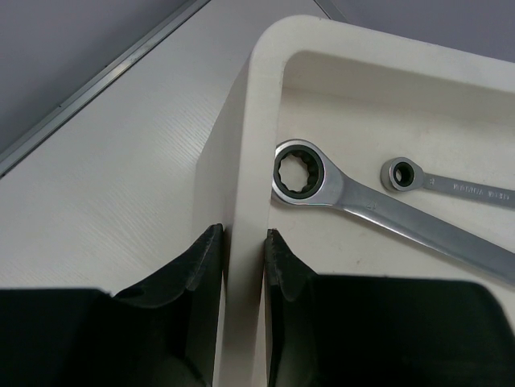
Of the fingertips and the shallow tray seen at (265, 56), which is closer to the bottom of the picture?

The fingertips.

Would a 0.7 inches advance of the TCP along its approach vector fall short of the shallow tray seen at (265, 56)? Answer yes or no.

Yes.

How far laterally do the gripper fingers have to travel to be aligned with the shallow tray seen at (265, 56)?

0.4 inches right.

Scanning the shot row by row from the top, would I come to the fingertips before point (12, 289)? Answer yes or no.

Yes.

